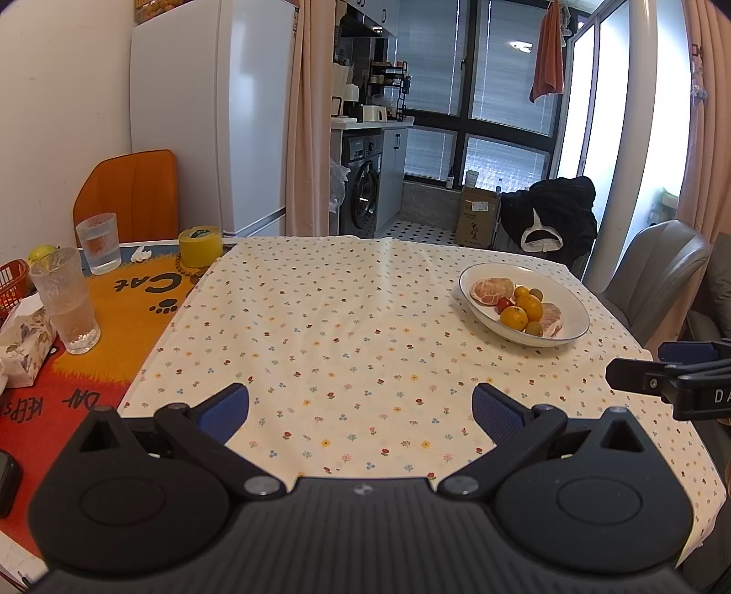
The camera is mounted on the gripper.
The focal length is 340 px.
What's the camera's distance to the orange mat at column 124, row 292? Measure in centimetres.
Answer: roughly 45.8 centimetres
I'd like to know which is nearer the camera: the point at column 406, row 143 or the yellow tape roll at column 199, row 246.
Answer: the yellow tape roll at column 199, row 246
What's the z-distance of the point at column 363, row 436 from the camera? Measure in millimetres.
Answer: roughly 291 millimetres
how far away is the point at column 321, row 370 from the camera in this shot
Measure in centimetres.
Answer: roughly 35.9 centimetres
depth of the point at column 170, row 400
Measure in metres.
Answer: roughly 0.297 metres
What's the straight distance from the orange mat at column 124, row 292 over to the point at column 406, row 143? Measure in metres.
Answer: roughly 2.662 metres
